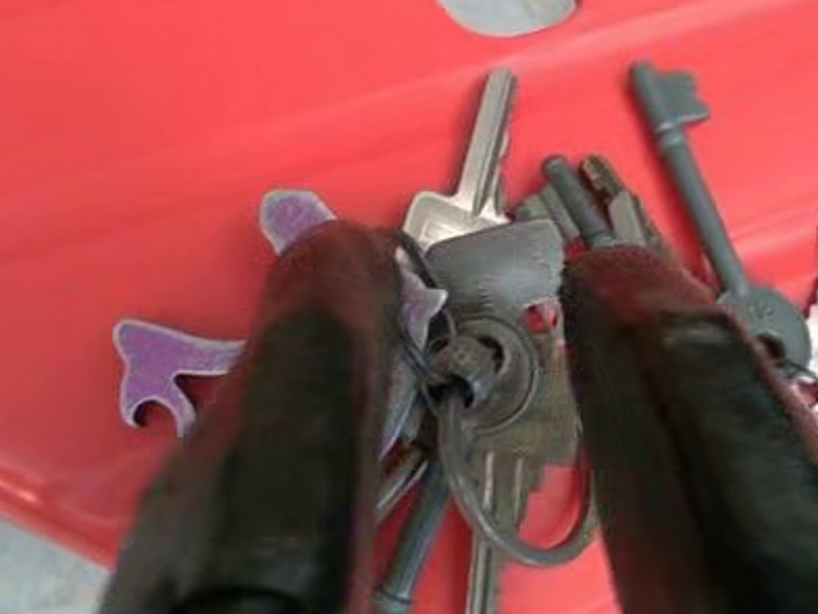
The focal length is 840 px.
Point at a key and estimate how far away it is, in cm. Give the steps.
Location: (669, 103)
Endpoints: (649, 66), (782, 355)
Size in the image = sqrt((782 - 649)**2 + (355 - 66)**2) = 318 px
Physical size ~ 5.7 cm
Depth = focal length * physical size / size in the image = 840 * 5.7 / 318 = 15.1 cm
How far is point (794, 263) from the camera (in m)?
0.151
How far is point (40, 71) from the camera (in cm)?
14.6
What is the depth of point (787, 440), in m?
0.062
